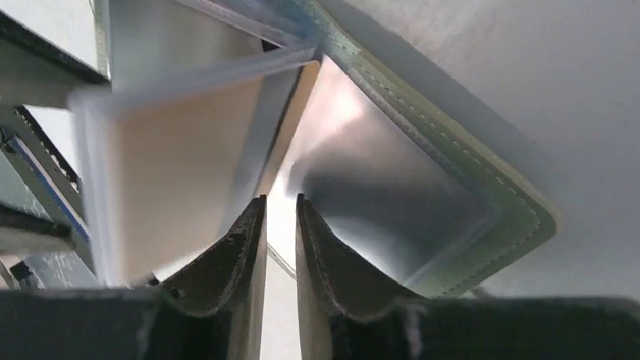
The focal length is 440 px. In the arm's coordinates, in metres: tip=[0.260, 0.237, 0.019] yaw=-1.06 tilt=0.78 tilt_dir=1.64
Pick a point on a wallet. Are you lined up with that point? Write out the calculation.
Wallet: at (253, 107)
Where the gripper would land if lowered vertically: (297, 193)
Offset right in the picture: about 0.002 m
Offset up in the picture: about 0.043 m
Picture right, in the arm's axes = (cos(yaw), sin(yaw)) = (cos(-1.06), sin(-1.06)) = (0.489, -0.872)
Picture up, in the arm's axes = (-sin(yaw), cos(yaw)) = (0.872, 0.489)
Move = offset right * picture right + offset up * picture up = 0.002 * (0.489, -0.872) + 0.043 * (0.872, 0.489) = (0.038, 0.019) m
Target = tip + move = (0.260, 0.237) + (0.038, 0.019) = (0.298, 0.256) m
Length of the move = sqrt(0.038^2 + 0.019^2) = 0.042 m
Lined up (within 0.02 m)? 0.042 >= 0.02, so no
